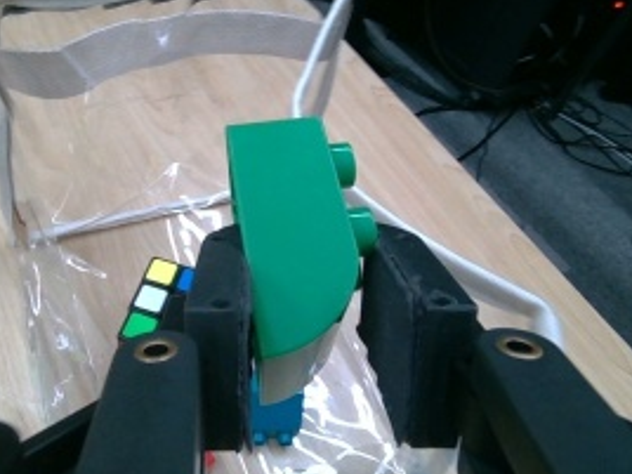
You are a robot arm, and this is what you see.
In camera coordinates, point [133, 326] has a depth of 259 millimetres.
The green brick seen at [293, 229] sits 95 millimetres from the camera.
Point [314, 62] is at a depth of 201 millimetres.
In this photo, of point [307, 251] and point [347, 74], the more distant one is point [347, 74].
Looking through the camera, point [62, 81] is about 210 millimetres away.
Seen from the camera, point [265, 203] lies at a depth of 97 millimetres.
